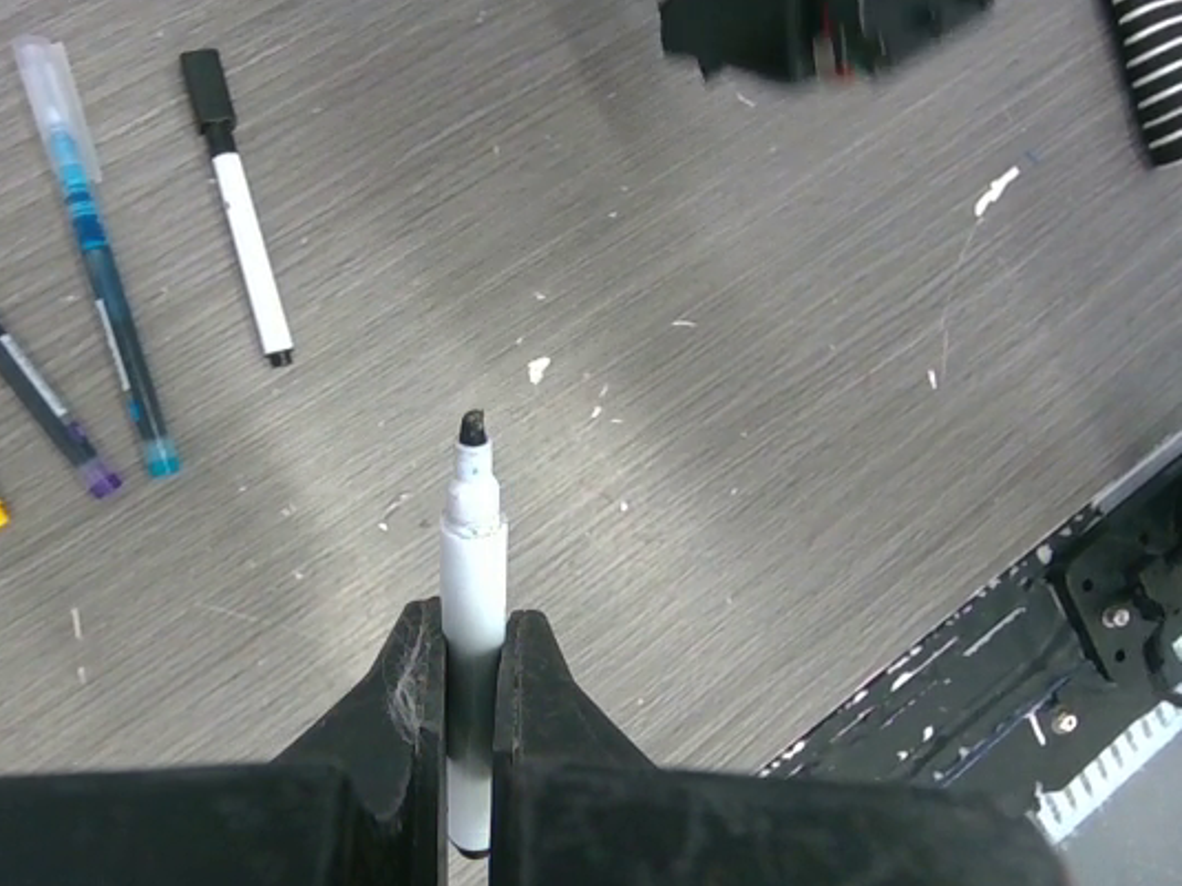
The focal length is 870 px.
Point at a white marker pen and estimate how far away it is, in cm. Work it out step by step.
Pixel: (202, 71)
Opposite edges: (196, 51), (286, 363)
Size in the image = sqrt((286 - 196)^2 + (363 - 51)^2) = 325 px
Physical size: about 10.4 cm
Depth = focal length * physical size / size in the image = 870 * 10.4 / 325 = 27.8 cm
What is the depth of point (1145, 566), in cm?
39.7
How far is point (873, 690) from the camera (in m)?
0.375
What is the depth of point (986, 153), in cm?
38.1
